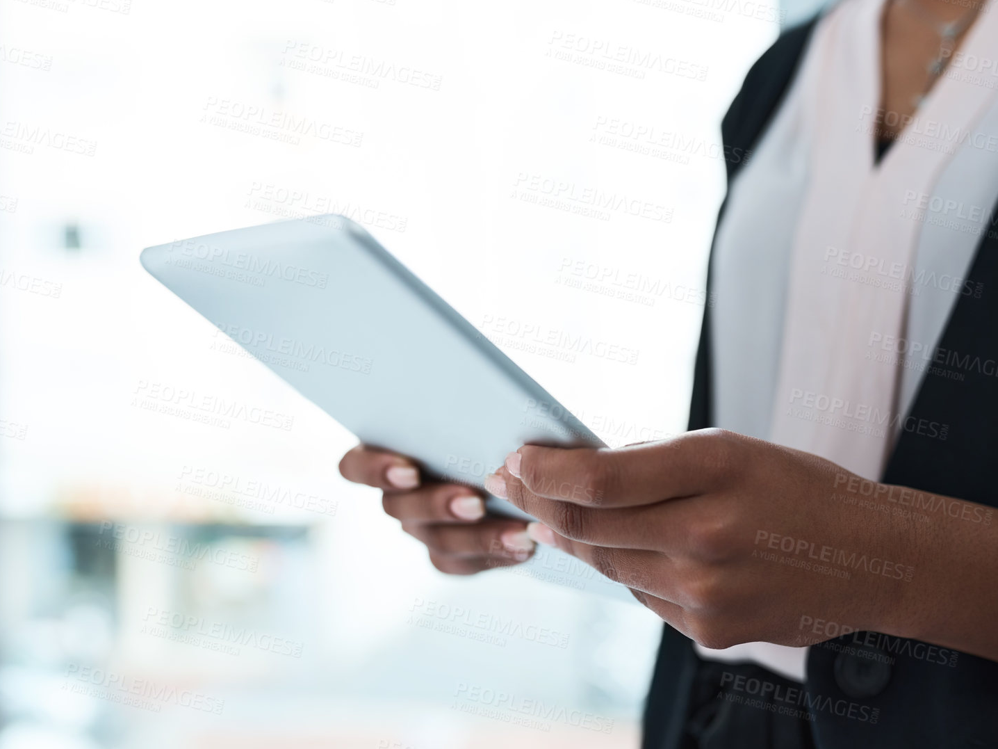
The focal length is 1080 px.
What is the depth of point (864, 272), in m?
0.47
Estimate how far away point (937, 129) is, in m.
0.47
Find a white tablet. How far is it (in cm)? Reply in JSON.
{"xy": [372, 350], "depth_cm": 34.6}
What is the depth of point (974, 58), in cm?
46.8
